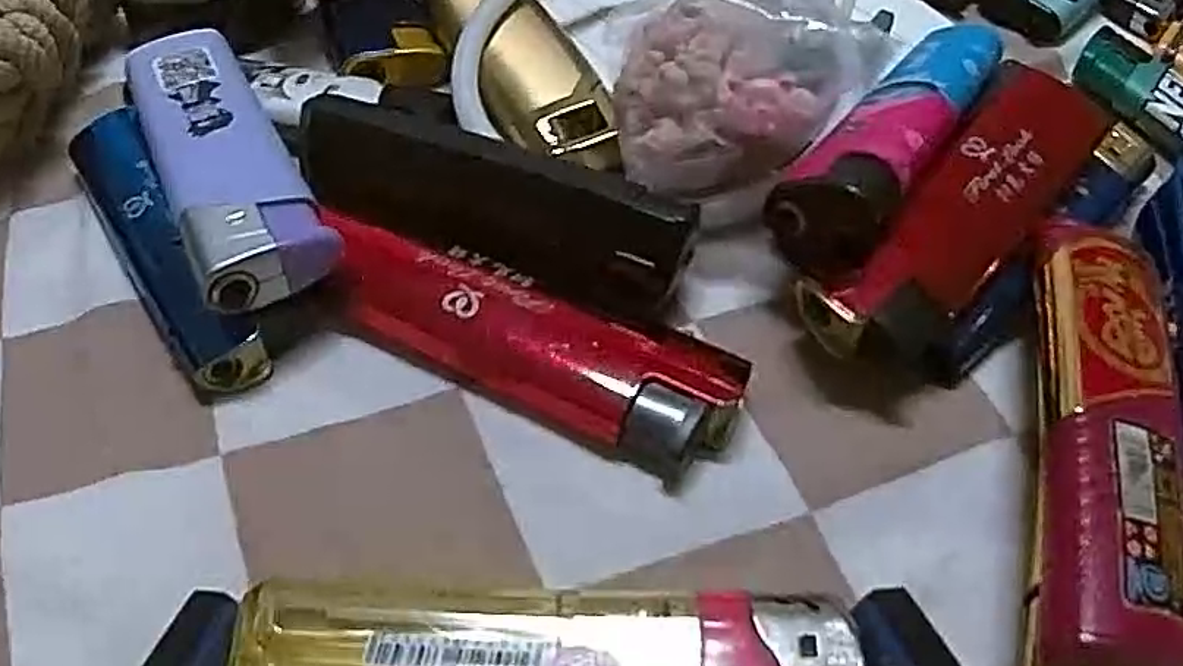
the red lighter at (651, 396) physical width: 17 mm
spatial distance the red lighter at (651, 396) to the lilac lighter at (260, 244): 63 mm
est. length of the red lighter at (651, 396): 67 mm
